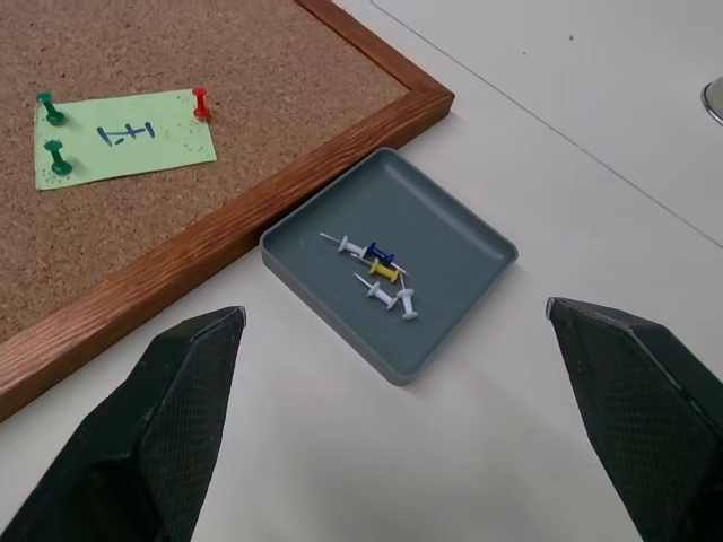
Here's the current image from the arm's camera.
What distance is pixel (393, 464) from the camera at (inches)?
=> about 7 inches
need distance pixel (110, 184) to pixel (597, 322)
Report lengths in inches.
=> about 8 inches
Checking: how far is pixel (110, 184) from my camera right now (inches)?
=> about 8 inches
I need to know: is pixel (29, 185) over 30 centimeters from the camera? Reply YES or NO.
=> NO
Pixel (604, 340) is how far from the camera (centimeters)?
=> about 8 centimeters
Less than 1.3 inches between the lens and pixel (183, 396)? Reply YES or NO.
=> NO
